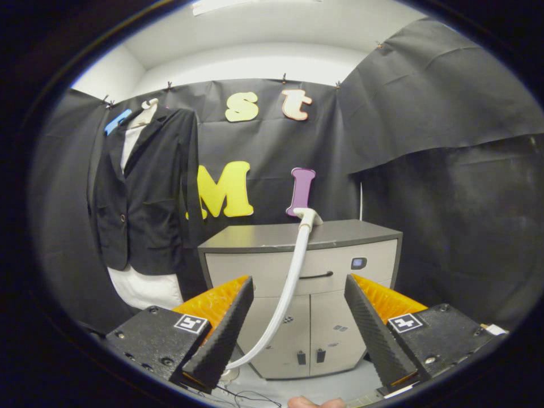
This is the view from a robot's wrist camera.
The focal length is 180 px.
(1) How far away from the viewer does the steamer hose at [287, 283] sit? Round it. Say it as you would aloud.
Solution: Thirty-four centimetres
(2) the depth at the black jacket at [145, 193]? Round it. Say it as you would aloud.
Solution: Forty-five centimetres
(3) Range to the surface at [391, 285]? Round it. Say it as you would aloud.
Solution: Forty-one centimetres
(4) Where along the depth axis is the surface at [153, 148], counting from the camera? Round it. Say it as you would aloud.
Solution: Forty-seven centimetres
